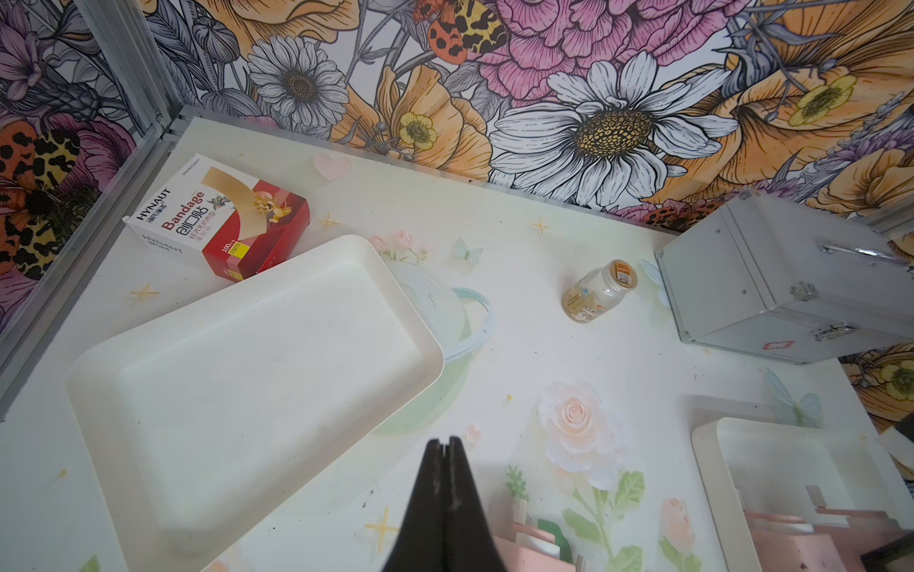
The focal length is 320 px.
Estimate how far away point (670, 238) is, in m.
0.61
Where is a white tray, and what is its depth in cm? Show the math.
Location: (226, 398)
Endpoints: (212, 294), (298, 488)
Apparent size = sqrt((298 - 212)**2 + (488 - 294)**2) = 212 px
Actual size ~ 18.8 cm
Distance from the camera = focal length * actual size / apparent size = 320 * 18.8 / 212 = 28.4 cm
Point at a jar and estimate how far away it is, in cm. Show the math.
Location: (598, 292)
Endpoints: (566, 313), (633, 268)
Apparent size = sqrt((633 - 566)**2 + (313 - 268)**2) = 81 px
Actual size ~ 10.3 cm
Distance from the camera = focal length * actual size / apparent size = 320 * 10.3 / 81 = 40.7 cm
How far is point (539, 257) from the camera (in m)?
0.50
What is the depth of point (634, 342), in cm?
47.2
